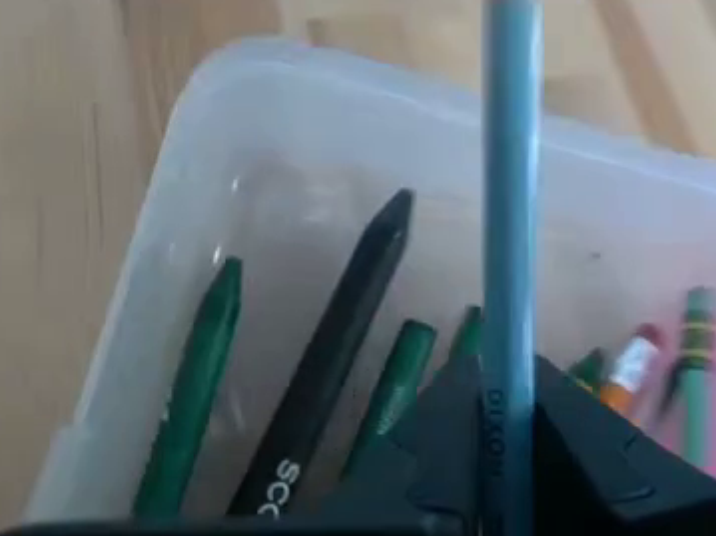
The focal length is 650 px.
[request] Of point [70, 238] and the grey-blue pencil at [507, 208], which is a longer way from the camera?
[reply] Point [70, 238].
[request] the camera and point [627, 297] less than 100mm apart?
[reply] Nope.
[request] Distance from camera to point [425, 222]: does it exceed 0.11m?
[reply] Yep.
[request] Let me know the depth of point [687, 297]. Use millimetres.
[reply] ~156mm.
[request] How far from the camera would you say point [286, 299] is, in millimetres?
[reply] ~140mm.
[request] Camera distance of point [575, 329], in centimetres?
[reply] ~15.2cm.
